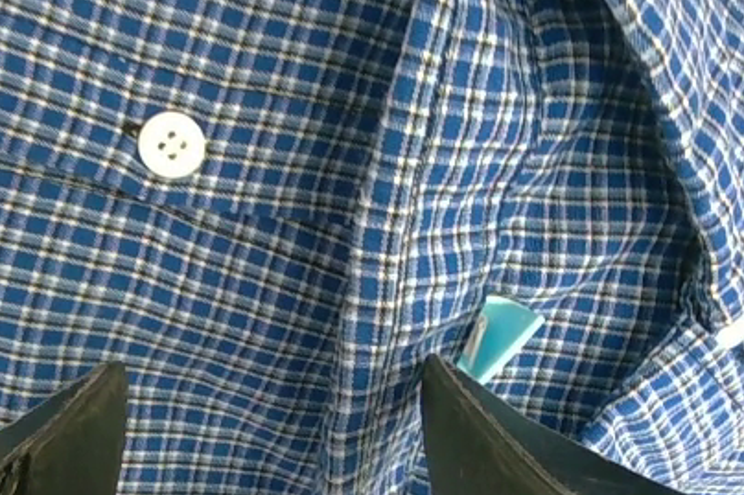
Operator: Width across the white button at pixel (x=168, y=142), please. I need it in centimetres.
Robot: 1.3 cm.
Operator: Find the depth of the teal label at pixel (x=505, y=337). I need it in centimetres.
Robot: 15.2 cm.
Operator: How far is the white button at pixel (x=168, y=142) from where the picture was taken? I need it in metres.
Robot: 0.138 m.
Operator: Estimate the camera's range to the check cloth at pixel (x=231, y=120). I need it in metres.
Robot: 0.139 m.
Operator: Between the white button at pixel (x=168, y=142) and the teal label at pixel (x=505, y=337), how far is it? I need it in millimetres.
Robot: 80 mm.
